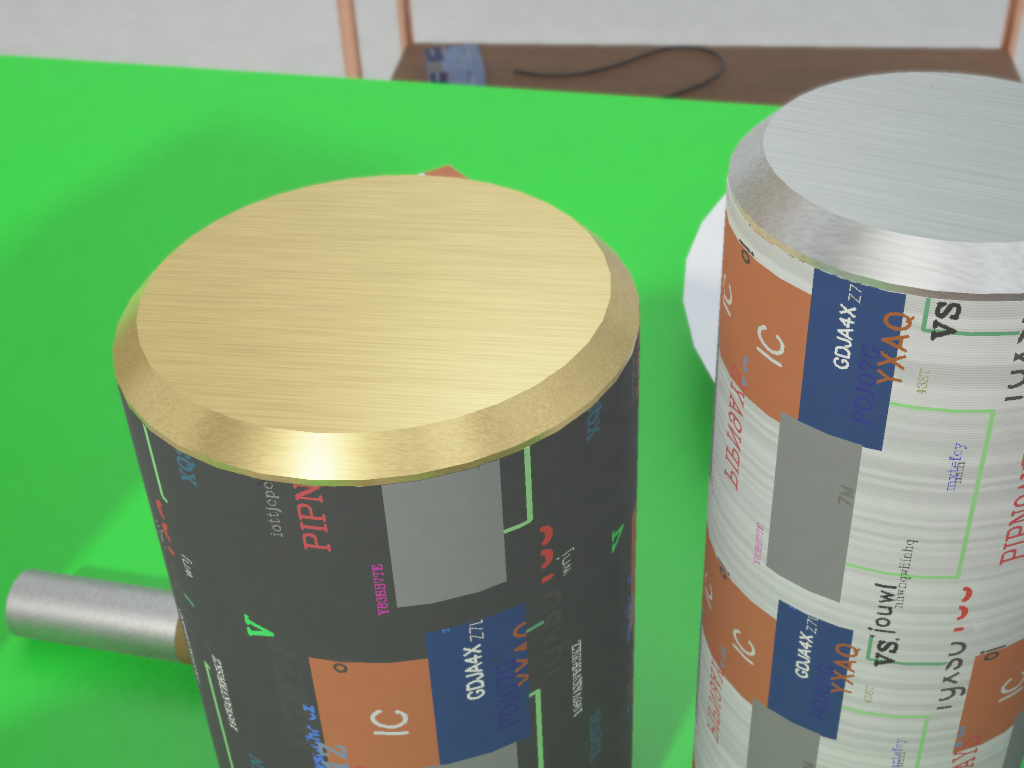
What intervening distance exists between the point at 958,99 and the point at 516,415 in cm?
7.1

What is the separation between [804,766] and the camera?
0.200 metres

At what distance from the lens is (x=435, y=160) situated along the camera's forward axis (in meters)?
0.459

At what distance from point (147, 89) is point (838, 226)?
413mm

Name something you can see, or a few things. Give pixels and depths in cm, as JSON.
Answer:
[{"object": "battery", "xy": [97, 615], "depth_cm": 27.7}]

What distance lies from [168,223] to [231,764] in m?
0.251

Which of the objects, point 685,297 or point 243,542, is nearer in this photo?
point 243,542

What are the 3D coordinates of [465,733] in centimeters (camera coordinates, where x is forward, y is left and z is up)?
(19.3, 0.7, -5.0)

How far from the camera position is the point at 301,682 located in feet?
0.614

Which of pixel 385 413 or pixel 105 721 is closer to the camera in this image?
pixel 385 413

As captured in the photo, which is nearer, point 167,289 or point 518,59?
point 167,289

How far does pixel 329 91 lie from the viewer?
507 mm

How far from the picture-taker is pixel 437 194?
0.692 ft

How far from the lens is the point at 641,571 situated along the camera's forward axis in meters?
0.298

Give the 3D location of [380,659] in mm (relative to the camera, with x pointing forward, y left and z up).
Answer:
(182, 18, -37)

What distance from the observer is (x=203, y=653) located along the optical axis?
20.0 cm

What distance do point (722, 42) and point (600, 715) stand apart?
256.9cm

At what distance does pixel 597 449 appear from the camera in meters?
0.180
